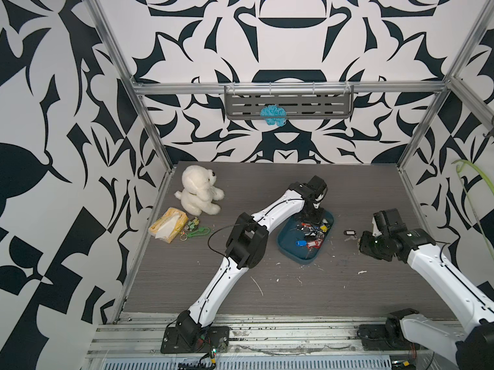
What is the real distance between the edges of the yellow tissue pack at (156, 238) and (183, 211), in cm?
13.9
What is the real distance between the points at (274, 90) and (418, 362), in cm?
100.1
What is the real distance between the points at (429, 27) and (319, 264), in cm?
103.4
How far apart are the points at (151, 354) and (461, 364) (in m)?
0.775
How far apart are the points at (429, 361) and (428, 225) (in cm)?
54.2
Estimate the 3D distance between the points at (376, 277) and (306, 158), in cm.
62.6
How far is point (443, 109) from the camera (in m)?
0.996
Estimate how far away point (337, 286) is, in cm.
86.3
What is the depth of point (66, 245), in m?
0.659
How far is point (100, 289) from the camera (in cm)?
79.2
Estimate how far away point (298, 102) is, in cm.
95.4
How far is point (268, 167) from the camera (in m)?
1.245
